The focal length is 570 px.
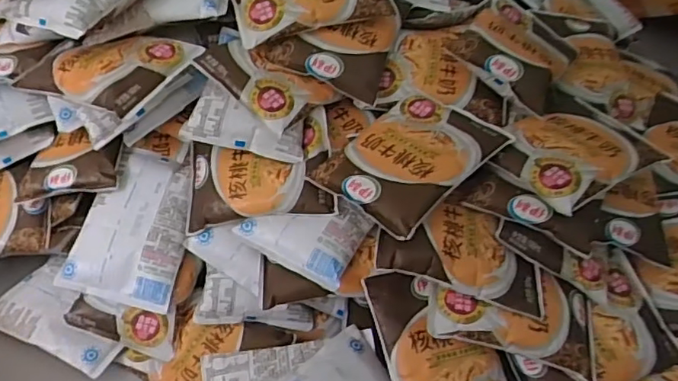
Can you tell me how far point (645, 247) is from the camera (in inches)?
17.59

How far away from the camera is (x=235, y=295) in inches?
18.14

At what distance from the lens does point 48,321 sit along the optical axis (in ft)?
1.562

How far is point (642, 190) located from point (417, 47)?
0.223 m

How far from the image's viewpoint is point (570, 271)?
42.8cm

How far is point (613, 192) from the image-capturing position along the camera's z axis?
1.495 ft

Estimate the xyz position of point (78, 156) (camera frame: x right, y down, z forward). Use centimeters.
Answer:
(-22.5, -2.9, 49.0)

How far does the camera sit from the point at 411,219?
39.2cm

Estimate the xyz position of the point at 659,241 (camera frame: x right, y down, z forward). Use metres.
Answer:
(0.254, 0.040, 0.450)

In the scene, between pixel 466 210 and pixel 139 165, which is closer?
pixel 466 210

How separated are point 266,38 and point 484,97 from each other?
0.195 metres

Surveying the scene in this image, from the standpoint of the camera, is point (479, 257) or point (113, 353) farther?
point (113, 353)

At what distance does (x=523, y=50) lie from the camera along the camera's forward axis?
1.578ft

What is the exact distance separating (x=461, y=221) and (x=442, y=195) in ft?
0.089

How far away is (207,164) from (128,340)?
0.158 m

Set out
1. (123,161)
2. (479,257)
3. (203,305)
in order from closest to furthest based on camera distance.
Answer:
(479,257) → (203,305) → (123,161)

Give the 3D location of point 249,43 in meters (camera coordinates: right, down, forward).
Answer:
(-0.073, -0.120, 0.462)

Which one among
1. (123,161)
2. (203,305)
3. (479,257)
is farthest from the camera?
(123,161)

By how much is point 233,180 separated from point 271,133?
51mm

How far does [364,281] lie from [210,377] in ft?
0.454

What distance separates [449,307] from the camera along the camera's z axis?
1.338ft

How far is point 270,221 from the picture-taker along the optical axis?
1.465 feet
